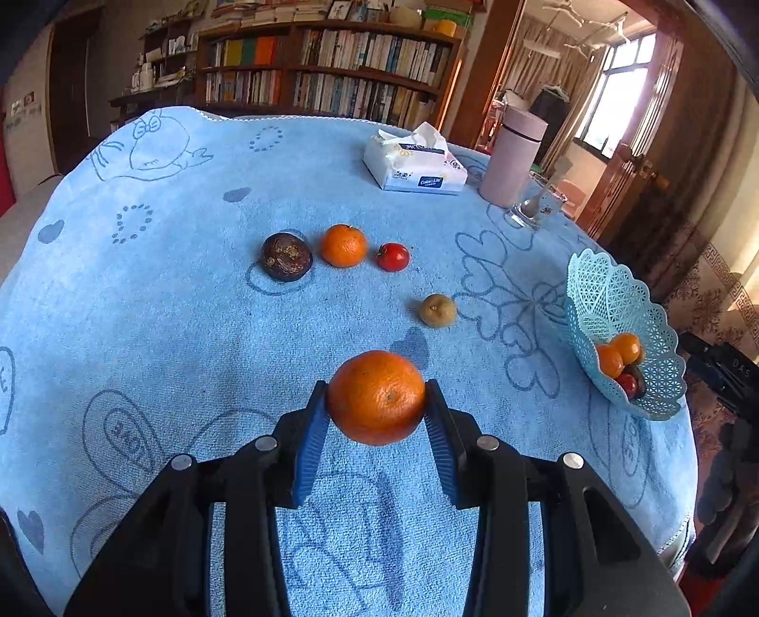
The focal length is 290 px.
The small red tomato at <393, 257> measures 1.2 inches across.
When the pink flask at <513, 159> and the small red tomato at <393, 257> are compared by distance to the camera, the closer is the small red tomato.
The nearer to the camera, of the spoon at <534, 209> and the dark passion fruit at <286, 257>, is the dark passion fruit.
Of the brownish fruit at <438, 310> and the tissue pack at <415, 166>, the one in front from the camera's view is the brownish fruit.
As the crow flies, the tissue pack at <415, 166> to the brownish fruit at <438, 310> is 8.5 inches.
